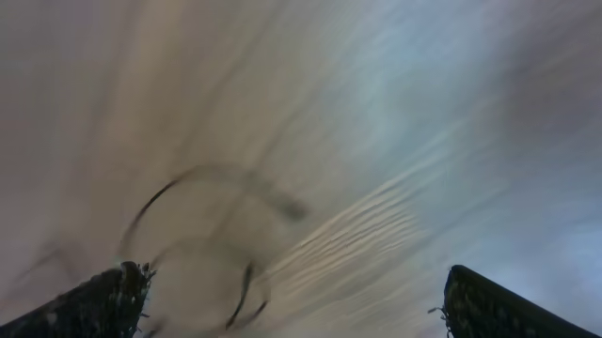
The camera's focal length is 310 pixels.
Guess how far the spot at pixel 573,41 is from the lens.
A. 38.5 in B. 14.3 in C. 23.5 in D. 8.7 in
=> D
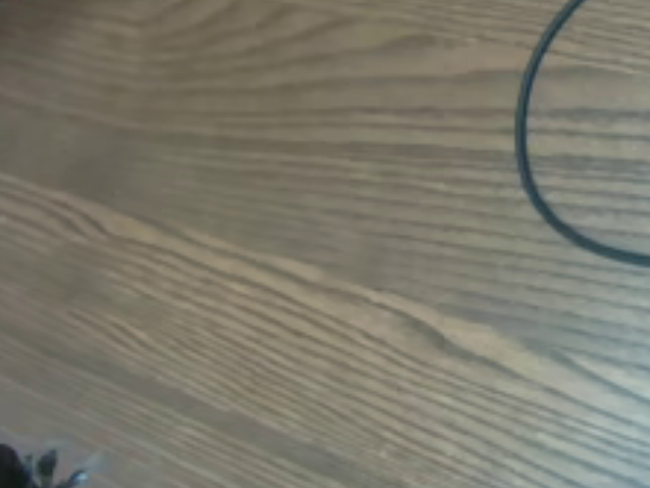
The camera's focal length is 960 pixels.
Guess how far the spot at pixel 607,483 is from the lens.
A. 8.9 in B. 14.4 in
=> B
